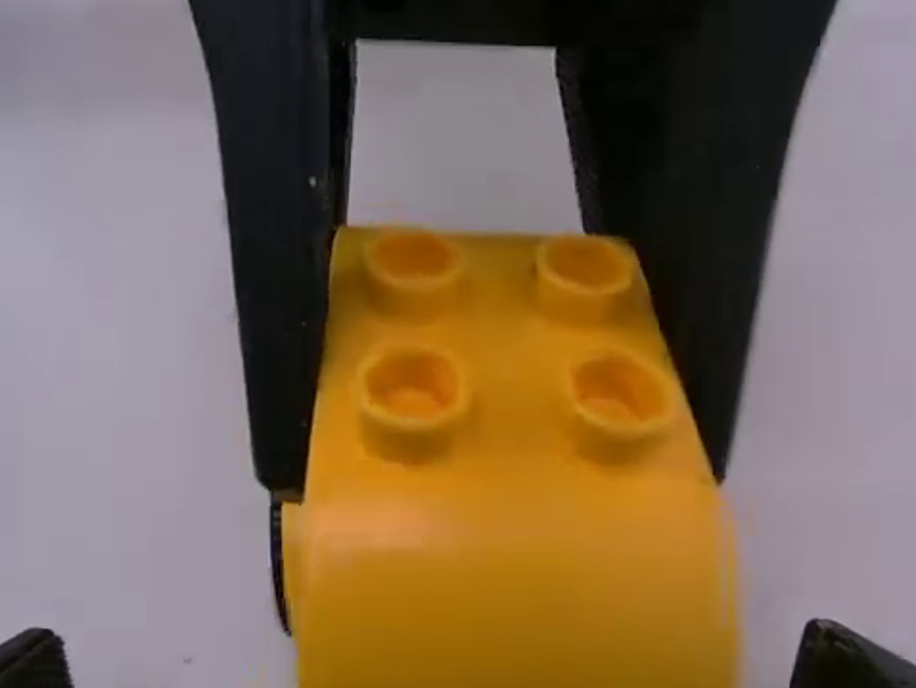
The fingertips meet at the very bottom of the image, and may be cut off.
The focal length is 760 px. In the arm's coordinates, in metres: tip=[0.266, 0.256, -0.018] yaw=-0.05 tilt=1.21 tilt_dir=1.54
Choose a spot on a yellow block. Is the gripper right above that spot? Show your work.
Yellow block: pixel (508, 545)
Spot straight below the gripper: (429, 667)
Gap right in the picture ≈ 0.008 m
Gap up in the picture ≈ -0.012 m, after correcting for the viewing angle (in raw pixels, the point is above the landing spot)
Picture right, in the arm's axes = (cos(yaw), sin(yaw)) = (cos(-0.05), sin(-0.05)) = (0.999, -0.050)
Picture up, in the arm's axes = (-sin(yaw), cos(yaw)) = (0.050, 0.999)
Move = gap right * picture right + gap up * picture up = 0.008 * (0.999, -0.050) + (-0.012) * (0.050, 0.999) = (0.007, -0.012) m
Target = tip + move = (0.266, 0.256) + (0.007, -0.012) = (0.273, 0.244) m
Length of the move = sqrt(0.007^2 + (-0.012)^2) = 0.014 m
Lined up (within 0.02 m)? 0.014 < 0.02, so yes
